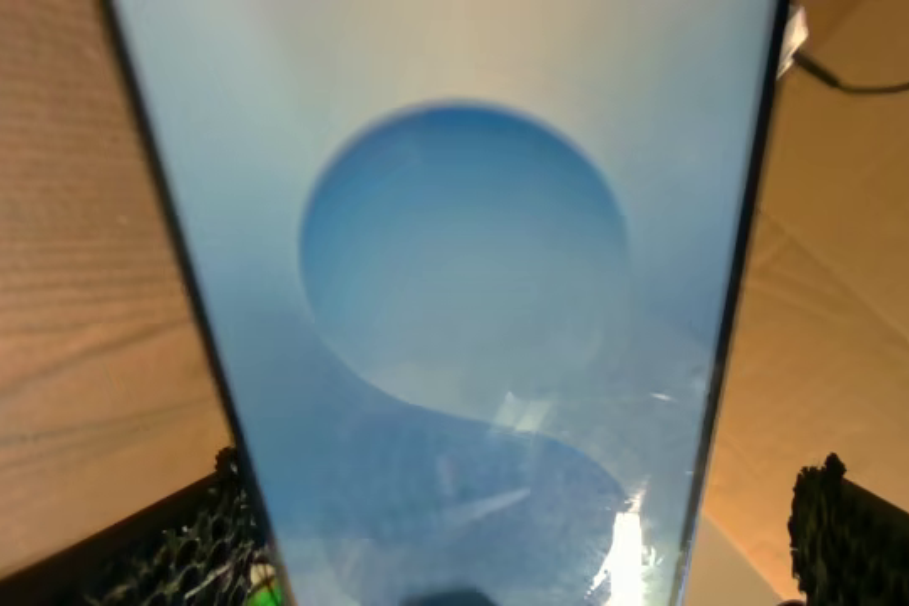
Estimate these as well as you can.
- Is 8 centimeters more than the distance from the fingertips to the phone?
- yes
